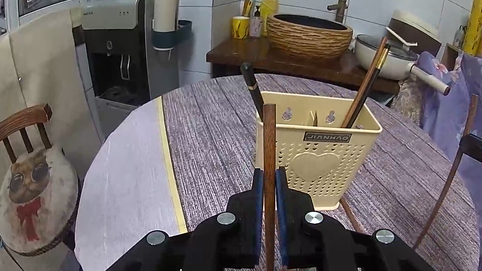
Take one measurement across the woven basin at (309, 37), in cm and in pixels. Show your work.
Actual size ≈ 34.3 cm
Edges: (266, 31), (349, 45)
Size in the image = √((349 - 266)² + (45 - 31)²) = 84 px
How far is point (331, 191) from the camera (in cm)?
29.3
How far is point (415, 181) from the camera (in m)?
0.374
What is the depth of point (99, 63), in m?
0.718
